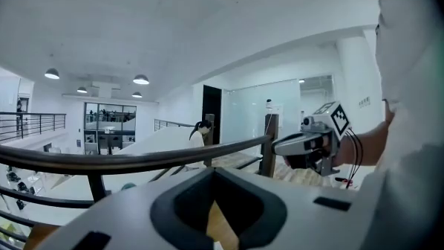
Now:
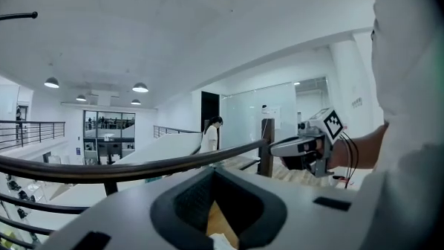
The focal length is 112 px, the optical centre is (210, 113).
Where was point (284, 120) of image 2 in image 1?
[287, 119]
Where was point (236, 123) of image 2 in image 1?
[238, 119]
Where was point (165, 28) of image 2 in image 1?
[167, 19]
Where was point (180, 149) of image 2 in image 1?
[181, 143]
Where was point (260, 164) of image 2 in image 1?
[262, 162]
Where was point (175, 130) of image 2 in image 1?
[176, 124]
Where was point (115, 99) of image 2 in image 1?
[116, 91]
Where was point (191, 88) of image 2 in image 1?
[193, 81]
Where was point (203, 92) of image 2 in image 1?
[205, 86]
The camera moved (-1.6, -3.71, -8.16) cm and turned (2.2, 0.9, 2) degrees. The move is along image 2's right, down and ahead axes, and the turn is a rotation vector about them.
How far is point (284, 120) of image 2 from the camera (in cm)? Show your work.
Same point in image 1: (287, 119)
Lens distortion: too large to triangulate
Estimated depth ≈ 290.4 cm
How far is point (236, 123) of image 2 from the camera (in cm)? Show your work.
Same point in image 1: (238, 119)
Lens distortion: small
Without the rotation = (238, 119) rotated by (-2.2, -0.9, -2) degrees = (236, 122)
Parallax in y = 122 - 123 = -1 px, too small to triangulate
Estimated depth ≈ 417.3 cm
